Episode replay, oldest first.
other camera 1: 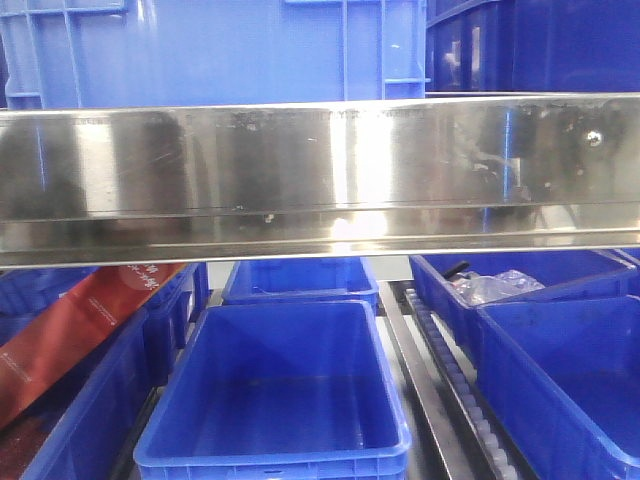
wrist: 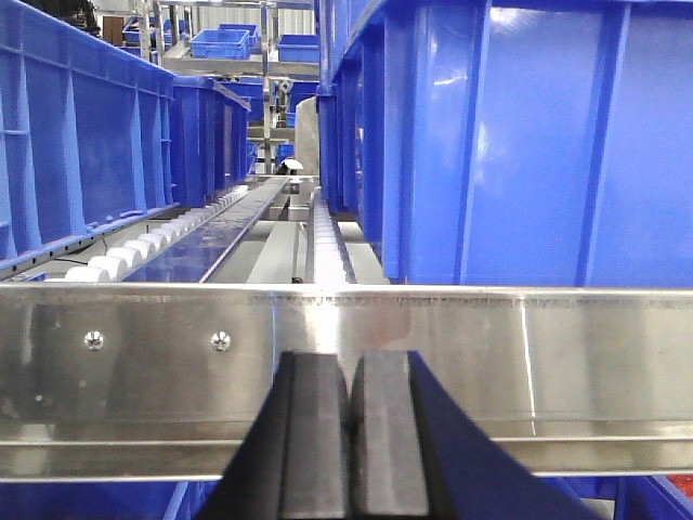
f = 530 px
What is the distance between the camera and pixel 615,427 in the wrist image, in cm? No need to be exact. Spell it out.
Twenty-seven centimetres
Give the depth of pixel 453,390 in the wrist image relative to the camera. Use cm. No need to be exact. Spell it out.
Twenty-six centimetres
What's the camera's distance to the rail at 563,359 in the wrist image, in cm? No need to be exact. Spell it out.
Twenty-six centimetres
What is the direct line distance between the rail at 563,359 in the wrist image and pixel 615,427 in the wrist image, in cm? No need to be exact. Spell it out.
Four centimetres
